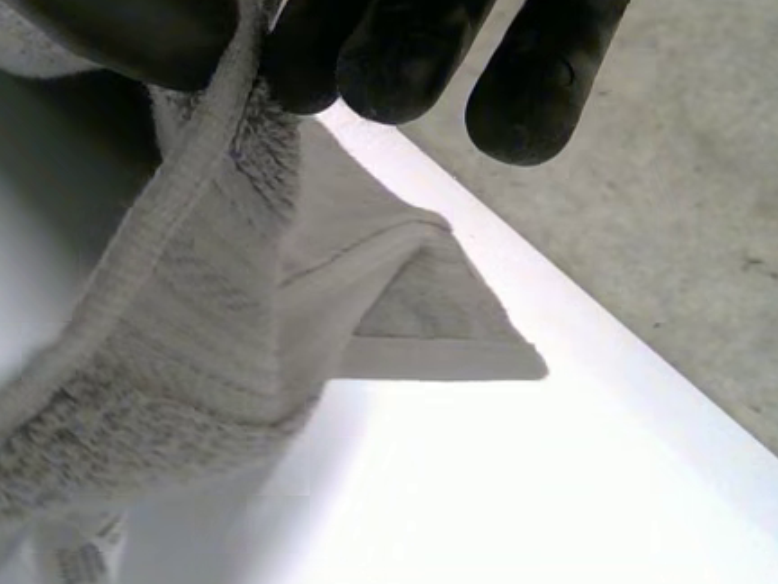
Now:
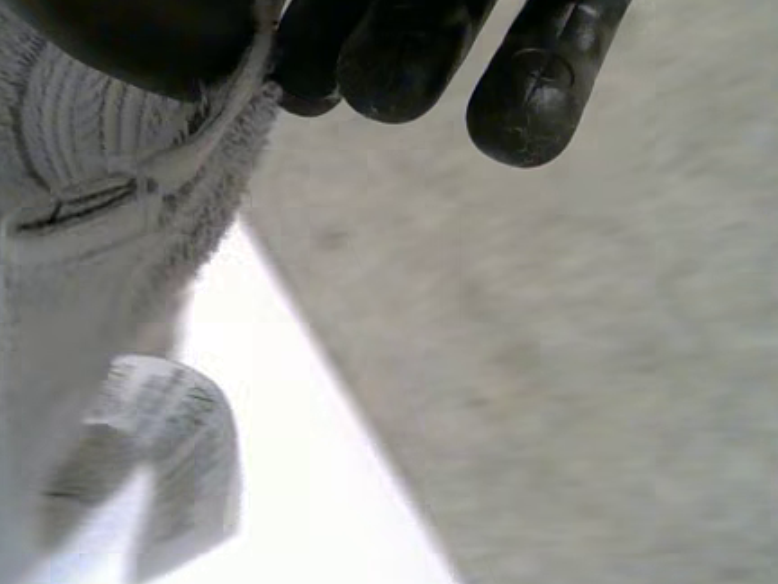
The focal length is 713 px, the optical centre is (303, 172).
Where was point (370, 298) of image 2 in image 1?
[591, 186]
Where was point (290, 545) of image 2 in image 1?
[628, 455]
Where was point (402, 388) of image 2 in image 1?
[657, 272]
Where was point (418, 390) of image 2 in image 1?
[677, 269]
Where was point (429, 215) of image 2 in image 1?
[635, 76]
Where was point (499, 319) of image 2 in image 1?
[753, 164]
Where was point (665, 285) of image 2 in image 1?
out of view
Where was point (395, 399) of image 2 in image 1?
[652, 286]
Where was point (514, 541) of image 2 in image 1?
out of view
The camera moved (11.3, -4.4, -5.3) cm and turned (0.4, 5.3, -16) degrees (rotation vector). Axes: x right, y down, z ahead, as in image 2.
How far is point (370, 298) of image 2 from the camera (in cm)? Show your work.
In image 1: (591, 186)
Lens distortion: small
With the camera's turn undone = (591, 186) rotated by (-0.4, -5.3, 16) degrees = (503, 258)
Shift in x = 503 - 370 = 133 px
Pixels from centre = 503 - 303 = 200 px
Depth = (focal length * move right - pixels from centre * move ahead) / shift = (713 * 11.3 - 200 * (-5.3)) / 133 = (8056.9 - (-1060)) / 133 = 9116.9 / 133 = 68.5 cm
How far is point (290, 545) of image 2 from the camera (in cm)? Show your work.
In image 1: (628, 455)
Lens distortion: small
With the camera's turn undone = (628, 455) rotated by (-0.4, -5.3, 16) degrees = (466, 519)
Shift in x = 466 - 290 = 176 px
Pixels from centre = 466 - 303 = 163 px
Depth = (focal length * move right - pixels from centre * move ahead) / shift = (713 * 11.3 - 163 * (-5.3)) / 176 = (8056.9 - (-863.9)) / 176 = 8920.8 / 176 = 50.7 cm
